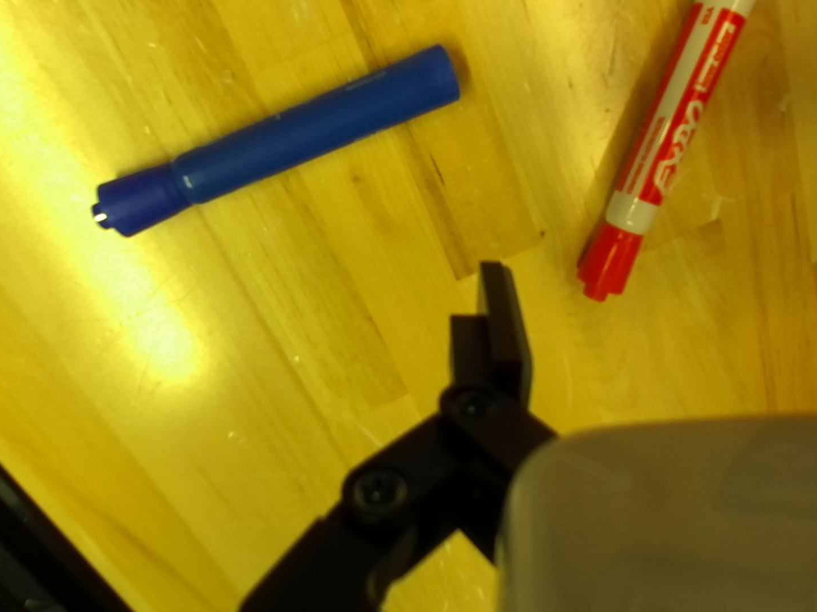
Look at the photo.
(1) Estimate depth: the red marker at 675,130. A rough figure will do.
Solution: 20cm
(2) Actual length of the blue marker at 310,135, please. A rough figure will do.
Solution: 12cm
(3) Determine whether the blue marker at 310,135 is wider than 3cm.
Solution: No
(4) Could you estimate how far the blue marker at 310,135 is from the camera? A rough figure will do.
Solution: 18cm
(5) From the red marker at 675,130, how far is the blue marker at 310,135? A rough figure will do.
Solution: 12cm
